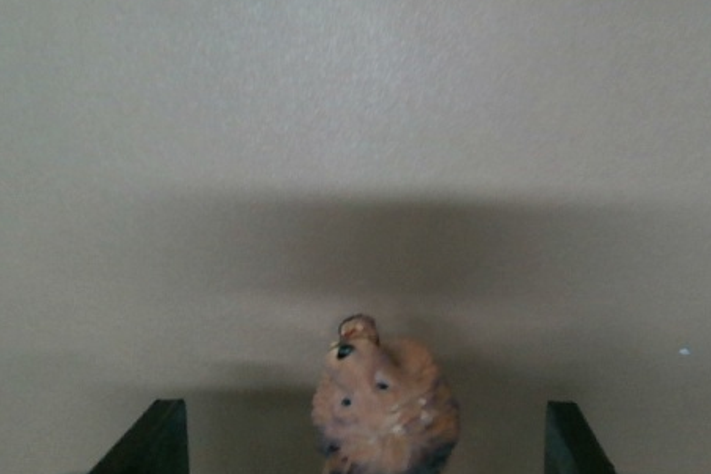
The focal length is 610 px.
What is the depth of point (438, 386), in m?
0.138
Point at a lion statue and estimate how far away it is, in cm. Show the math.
Pixel: (378, 430)
Endpoints: (316, 435), (458, 435)
Span in pixels = 458 - 316 = 142 px
Real span: about 3.1 cm
Distance = focal length * real span / span in pixels = 610 * 3.1 / 142 = 13.3 cm
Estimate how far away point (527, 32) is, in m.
0.190
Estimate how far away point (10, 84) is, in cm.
18.6
